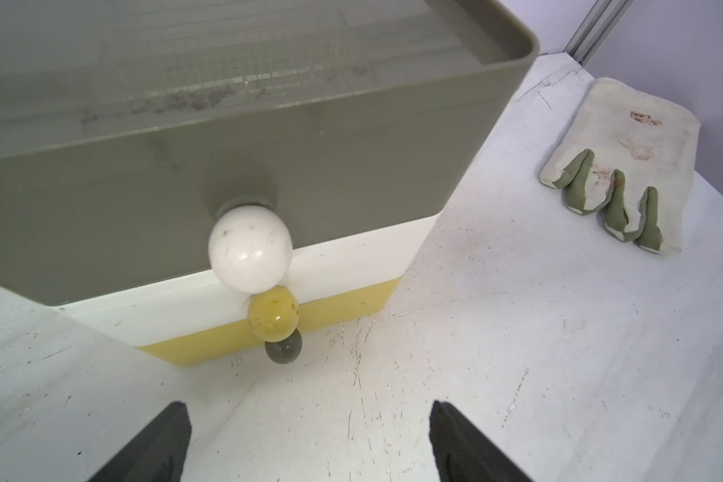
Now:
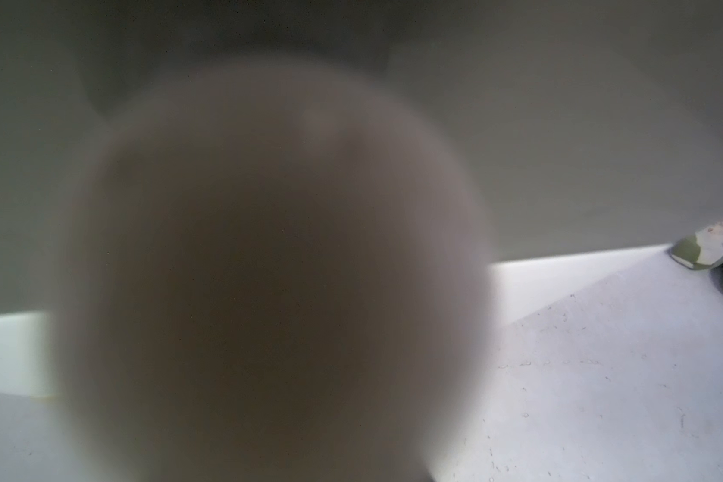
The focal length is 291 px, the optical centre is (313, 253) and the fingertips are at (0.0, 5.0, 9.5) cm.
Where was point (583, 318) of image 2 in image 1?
[497, 263]
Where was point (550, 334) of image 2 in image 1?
[471, 278]
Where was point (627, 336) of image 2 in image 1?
[529, 271]
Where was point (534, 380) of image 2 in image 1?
[459, 312]
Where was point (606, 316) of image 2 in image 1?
[514, 259]
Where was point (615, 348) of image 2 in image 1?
[519, 281]
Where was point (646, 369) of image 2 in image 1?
[541, 292]
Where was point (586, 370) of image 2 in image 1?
[498, 299]
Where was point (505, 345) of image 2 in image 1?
[438, 289]
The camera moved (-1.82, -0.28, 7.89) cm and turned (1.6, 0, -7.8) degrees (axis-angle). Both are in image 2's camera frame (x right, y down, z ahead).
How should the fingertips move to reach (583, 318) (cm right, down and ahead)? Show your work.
Match in image 1: (497, 263)
Lens distortion: small
With the camera's turn undone = (497, 263) rotated by (-1.6, 0, 7.8) degrees = (494, 296)
Disparity in x = 494 - 583 = -89 px
Pixels from centre = 494 - 313 = 181 px
Depth = (focal length · move right - pixels from centre · move ahead) / disparity = (291 · (-1.82) - 181 · 7.89) / (-89) = (-529.62 - 1428.09) / (-89) = -1957.71 / (-89) = 22.0 cm
Right of the camera ≈ 20.6 cm
Down from the camera ≈ 4.6 cm
Offset = (right, down, depth) - fingertips = (20.6, 4.6, 22.0) - (0.0, 5.0, 9.5) = (20.6, -0.4, 12.5) cm
Between the fingers? no
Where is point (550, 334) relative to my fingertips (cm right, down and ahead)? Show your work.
Match in image 1: (471, 278)
Lens distortion: small
With the camera's turn undone = (471, 278) rotated by (-1.6, 0, 7.8) degrees = (466, 308)
Disparity in x = 466 - 550 = -84 px
Pixels from centre = 466 - 313 = 153 px
Depth = (focal length · move right - pixels from centre · move ahead) / disparity = (291 · (-1.82) - 153 · 7.89) / (-84) = (-529.62 - 1207.17) / (-84) = -1736.79 / (-84) = 20.7 cm
Right of the camera ≈ 17.0 cm
Down from the camera ≈ 5.4 cm
Offset = (right, down, depth) - fingertips = (17.0, 5.4, 20.7) - (0.0, 5.0, 9.5) = (17.0, 0.4, 11.2) cm
Between the fingers? no
